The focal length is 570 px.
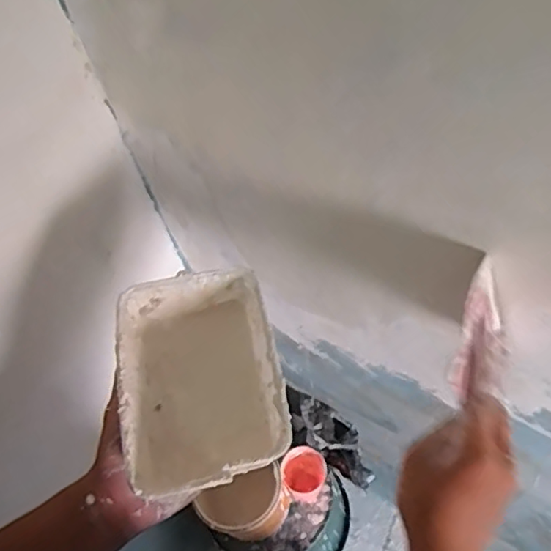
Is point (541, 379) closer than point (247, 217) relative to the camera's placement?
Yes

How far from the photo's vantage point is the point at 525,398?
0.582 metres

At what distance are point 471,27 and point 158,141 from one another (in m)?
0.387

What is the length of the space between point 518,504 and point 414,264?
518 mm

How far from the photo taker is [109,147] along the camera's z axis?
0.610 meters

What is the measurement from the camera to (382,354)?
726mm

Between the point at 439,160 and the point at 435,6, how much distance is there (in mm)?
110

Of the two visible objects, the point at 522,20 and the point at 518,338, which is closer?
the point at 522,20

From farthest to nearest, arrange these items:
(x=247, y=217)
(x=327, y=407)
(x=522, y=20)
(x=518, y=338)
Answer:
(x=327, y=407)
(x=247, y=217)
(x=518, y=338)
(x=522, y=20)

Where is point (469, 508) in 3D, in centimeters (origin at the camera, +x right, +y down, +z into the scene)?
(12.8, 15.3, 37.8)

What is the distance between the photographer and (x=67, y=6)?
1.683 ft

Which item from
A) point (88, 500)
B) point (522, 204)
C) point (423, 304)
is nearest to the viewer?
point (522, 204)

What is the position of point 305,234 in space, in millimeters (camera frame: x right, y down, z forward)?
(31, -43, 593)

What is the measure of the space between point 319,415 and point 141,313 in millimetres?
619

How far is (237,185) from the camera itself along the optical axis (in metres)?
0.597

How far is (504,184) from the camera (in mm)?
372

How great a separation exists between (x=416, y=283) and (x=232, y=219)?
226 mm

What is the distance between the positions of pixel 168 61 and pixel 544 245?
0.330m

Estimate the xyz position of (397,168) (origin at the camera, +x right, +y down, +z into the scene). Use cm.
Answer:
(8.8, -7.8, 41.6)

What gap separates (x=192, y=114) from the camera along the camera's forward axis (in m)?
0.535

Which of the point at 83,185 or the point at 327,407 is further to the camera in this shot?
the point at 327,407

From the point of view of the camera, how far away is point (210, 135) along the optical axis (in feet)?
1.788

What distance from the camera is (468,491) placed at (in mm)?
379
